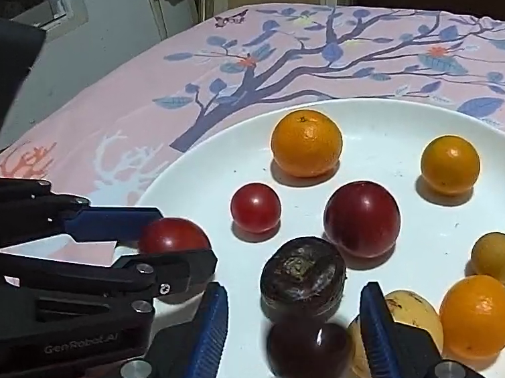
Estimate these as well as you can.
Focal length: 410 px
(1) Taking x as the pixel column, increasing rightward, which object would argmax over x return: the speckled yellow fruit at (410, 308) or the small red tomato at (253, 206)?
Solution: the speckled yellow fruit
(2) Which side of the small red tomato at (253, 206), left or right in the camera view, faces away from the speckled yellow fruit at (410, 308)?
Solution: left
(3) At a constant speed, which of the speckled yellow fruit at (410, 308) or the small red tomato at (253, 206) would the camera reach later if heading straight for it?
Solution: the small red tomato
